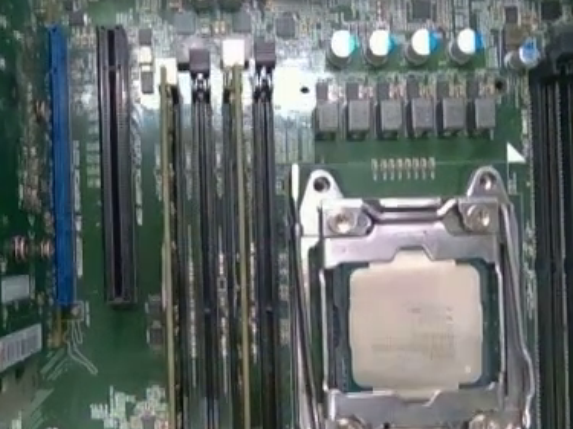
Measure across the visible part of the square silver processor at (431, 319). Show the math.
True size ~ 7.6 cm
Opposite edges: (294, 323), (523, 317)
Size in the image = sqrt((523 - 294)**2 + (323 - 317)**2) = 229 px
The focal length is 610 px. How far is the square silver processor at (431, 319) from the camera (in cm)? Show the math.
Distance = focal length * true size / size in the image = 610 * 7.6 / 229 = 20.2 cm
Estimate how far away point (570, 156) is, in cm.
20.0
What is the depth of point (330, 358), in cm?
19.9
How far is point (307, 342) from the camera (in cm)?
20.1
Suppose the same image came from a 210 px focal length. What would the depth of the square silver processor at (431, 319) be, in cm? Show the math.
Distance = focal length * true size / size in the image = 210 * 7.6 / 229 = 7.0 cm
